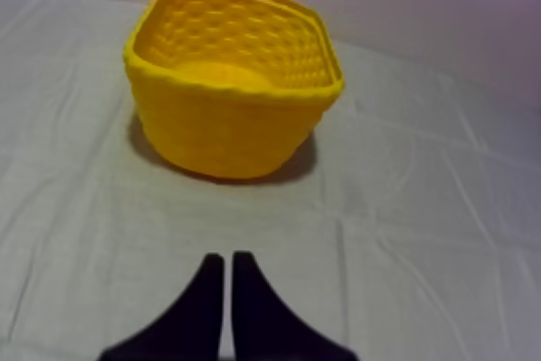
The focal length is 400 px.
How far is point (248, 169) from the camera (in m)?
0.329
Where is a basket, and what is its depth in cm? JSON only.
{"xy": [233, 69], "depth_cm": 44.3}
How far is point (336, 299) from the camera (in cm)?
28.1
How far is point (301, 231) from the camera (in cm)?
31.6
